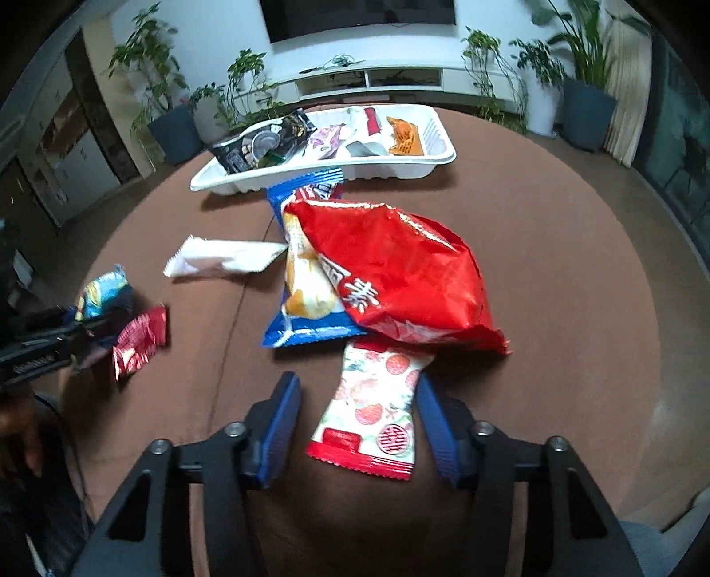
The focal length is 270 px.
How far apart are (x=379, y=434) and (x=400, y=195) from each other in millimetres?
183

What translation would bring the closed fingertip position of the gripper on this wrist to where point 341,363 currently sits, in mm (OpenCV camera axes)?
(-8, -10, 1)

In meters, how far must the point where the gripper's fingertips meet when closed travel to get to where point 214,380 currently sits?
0.081

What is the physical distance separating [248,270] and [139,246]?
0.673 feet

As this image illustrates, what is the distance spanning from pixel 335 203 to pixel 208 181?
0.701ft

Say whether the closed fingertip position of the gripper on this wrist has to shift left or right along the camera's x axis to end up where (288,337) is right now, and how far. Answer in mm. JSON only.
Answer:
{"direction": "left", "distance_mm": 32}

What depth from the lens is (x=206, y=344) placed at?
0.149 m

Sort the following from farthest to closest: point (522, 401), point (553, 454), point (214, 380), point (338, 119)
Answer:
1. point (338, 119)
2. point (214, 380)
3. point (522, 401)
4. point (553, 454)

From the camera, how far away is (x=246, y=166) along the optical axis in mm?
238

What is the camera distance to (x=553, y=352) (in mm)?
120

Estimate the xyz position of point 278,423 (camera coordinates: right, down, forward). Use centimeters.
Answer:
(-2.7, 4.0, 8.5)

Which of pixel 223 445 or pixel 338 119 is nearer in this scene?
pixel 223 445

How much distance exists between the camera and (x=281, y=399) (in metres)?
0.096

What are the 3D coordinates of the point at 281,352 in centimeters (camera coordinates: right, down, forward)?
(-3.9, 2.3, 13.9)

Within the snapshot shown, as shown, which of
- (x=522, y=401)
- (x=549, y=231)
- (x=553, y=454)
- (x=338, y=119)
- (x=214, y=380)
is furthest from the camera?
(x=338, y=119)

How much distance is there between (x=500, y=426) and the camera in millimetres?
106

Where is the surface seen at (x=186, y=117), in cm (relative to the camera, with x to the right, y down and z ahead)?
(-135.7, -152.4, 144.1)

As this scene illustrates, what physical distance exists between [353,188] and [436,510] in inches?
9.30

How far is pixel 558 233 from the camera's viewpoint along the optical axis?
165mm

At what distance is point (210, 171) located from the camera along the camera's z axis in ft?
0.786

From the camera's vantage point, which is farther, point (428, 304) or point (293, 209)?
point (293, 209)

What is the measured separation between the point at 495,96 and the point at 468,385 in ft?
6.317

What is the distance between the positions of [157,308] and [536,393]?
0.807 ft

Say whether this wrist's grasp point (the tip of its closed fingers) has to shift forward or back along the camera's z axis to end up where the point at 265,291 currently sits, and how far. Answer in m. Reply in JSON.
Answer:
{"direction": "forward", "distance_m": 0.034}

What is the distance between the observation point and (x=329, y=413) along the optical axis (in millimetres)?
111

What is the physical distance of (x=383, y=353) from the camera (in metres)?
0.121
